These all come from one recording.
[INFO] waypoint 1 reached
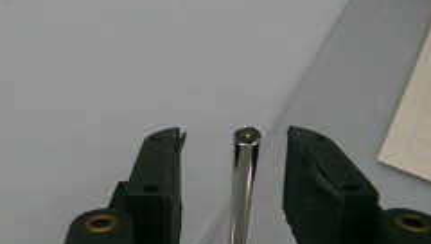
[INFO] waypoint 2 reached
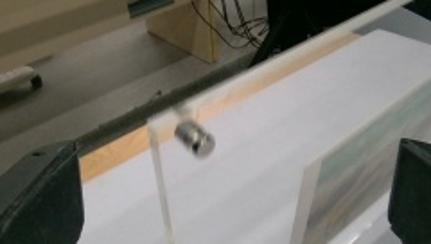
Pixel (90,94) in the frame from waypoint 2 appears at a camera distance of 1715 mm.
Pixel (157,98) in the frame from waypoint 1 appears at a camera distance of 197 mm.
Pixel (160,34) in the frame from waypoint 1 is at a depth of 236 mm.
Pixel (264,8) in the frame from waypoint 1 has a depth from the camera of 256 mm.
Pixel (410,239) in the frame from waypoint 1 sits 65 mm from the camera.
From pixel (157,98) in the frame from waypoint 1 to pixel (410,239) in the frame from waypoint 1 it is 149 mm.
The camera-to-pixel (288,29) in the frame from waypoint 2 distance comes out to 1449 mm.
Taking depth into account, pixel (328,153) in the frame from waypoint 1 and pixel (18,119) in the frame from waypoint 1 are 158 mm apart.
